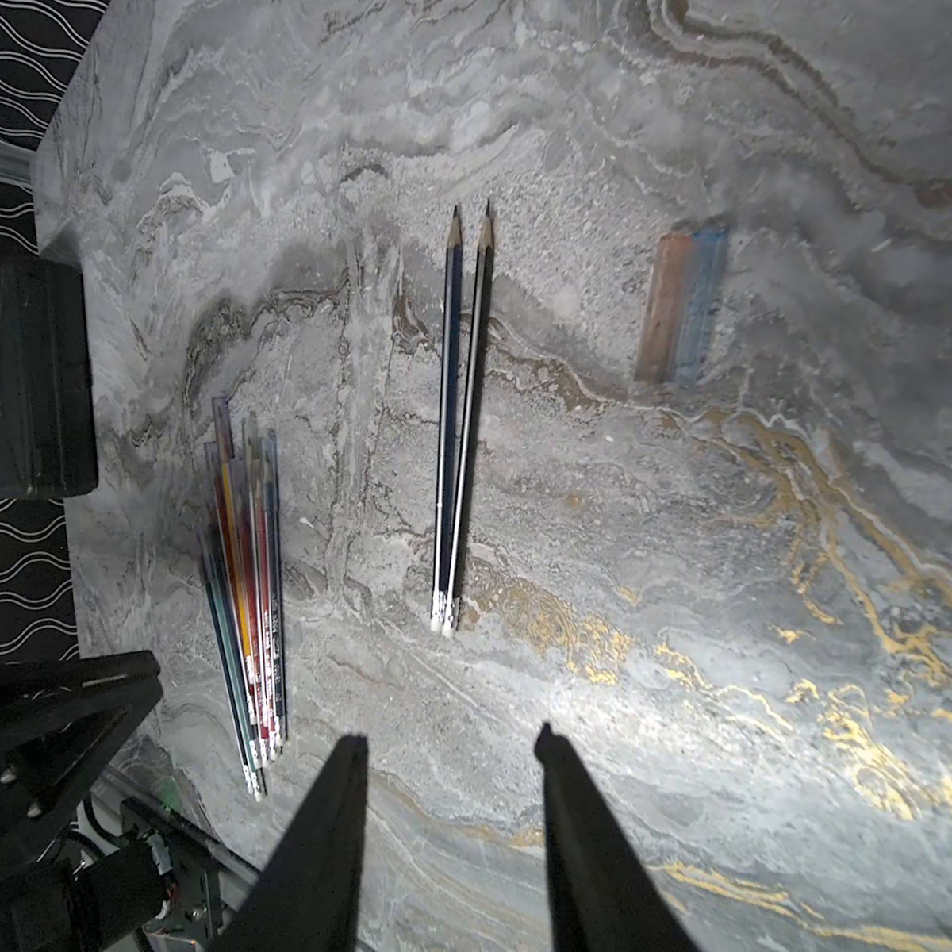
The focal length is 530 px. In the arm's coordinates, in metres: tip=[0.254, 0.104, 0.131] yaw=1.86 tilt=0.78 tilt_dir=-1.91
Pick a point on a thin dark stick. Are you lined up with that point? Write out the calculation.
Thin dark stick: at (486, 232)
Where the gripper would land, going straight down: (677, 609)
Gap right in the picture ≈ -0.081 m
Gap up in the picture ≈ 0.140 m
Picture right, in the arm's axes = (cos(yaw), sin(yaw)) = (cos(1.86), sin(1.86)) = (-0.285, 0.958)
Picture up, in the arm's axes = (-sin(yaw), cos(yaw)) = (-0.958, -0.285)
Move = gap right × picture right + gap up × picture up = -0.081 × (-0.285, 0.958) + 0.140 × (-0.958, -0.285) = (-0.111, -0.117) m
Goal = tip + move = (0.254, 0.104) + (-0.111, -0.117) = (0.143, -0.013) m
Distance to move = √((-0.111)² + (-0.117)²) = 0.161 m
Lined up (within 0.02 m)? 0.161 ≥ 0.02, so no
